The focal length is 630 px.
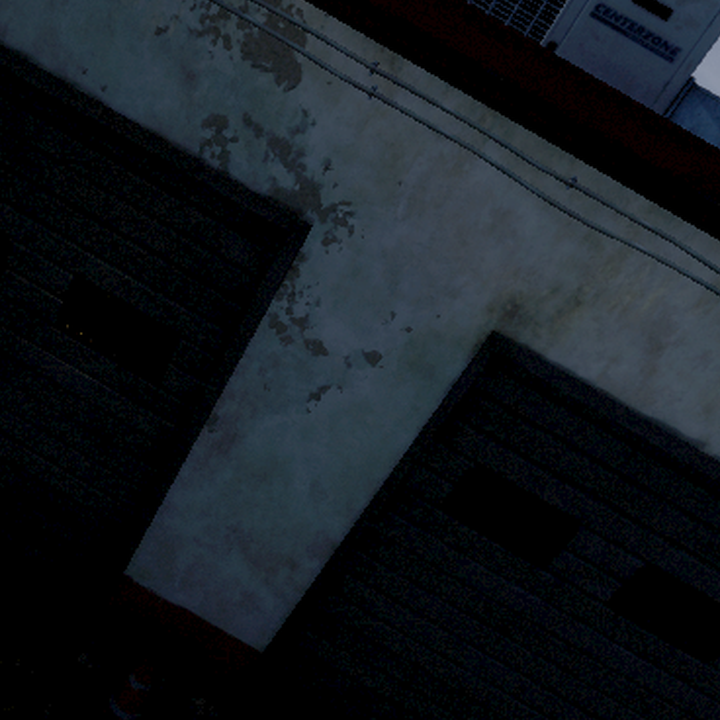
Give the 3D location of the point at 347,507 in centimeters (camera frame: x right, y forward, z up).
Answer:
(-9, 345, -83)

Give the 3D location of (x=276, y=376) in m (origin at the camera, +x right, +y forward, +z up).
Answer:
(-0.45, 3.28, -0.10)

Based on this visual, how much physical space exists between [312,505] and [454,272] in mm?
1445

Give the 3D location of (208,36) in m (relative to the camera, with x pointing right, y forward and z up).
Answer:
(-0.71, 2.90, 1.45)

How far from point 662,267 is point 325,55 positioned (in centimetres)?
177

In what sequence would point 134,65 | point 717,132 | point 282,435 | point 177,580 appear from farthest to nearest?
1. point 717,132
2. point 177,580
3. point 282,435
4. point 134,65

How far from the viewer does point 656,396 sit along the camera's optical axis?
3.25 m

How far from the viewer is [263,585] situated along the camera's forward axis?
3593 millimetres

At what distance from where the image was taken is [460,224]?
10.1ft

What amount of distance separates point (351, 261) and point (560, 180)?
3.15 feet

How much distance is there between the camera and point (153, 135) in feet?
10.2

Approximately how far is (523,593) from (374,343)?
1.76 metres

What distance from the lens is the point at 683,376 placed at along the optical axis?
3225 mm

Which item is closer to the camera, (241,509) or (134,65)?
(134,65)

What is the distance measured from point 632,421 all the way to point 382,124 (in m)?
1.91

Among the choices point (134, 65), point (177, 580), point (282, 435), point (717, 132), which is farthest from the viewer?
point (717, 132)

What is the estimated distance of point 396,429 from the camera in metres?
3.33

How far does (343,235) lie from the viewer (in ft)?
10.2

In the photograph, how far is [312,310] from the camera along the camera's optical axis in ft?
10.5

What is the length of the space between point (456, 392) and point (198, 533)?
167 cm

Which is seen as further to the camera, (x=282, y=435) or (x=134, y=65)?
(x=282, y=435)

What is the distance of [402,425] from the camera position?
3325mm

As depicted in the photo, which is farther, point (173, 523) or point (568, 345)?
point (173, 523)
